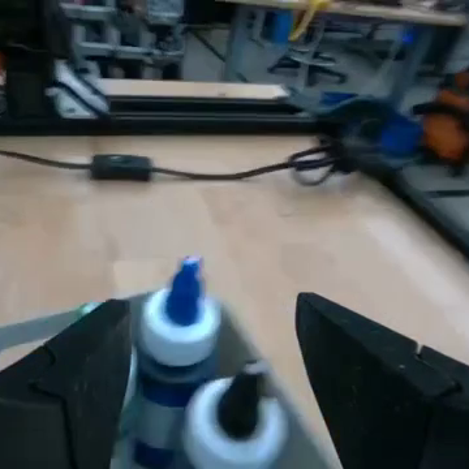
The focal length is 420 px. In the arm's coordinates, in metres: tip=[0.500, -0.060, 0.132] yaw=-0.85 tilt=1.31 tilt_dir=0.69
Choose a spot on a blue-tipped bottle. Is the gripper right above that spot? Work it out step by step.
Blue-tipped bottle: pixel (173, 325)
Going straight down, the gripper lands at: (197, 395)
Offset right in the image ≈ -0.008 m
Offset up in the image ≈ 0.021 m
Image right, in the arm's axes = (cos(yaw), sin(yaw)) = (cos(-0.85), sin(-0.85)) = (0.660, -0.751)
Image up, in the arm's axes = (-sin(yaw), cos(yaw)) = (0.751, 0.660)
Move = offset right × image right + offset up × image up = -0.008 × (0.660, -0.751) + 0.021 × (0.751, 0.660) = (0.010, 0.020) m
Target = tip + move = (0.500, -0.060) + (0.010, 0.020) = (0.510, -0.040) m
Length of the move = √(0.010² + 0.020²) = 0.022 m
Lined up (within 0.02 m)? 0.022 ≥ 0.02, so no
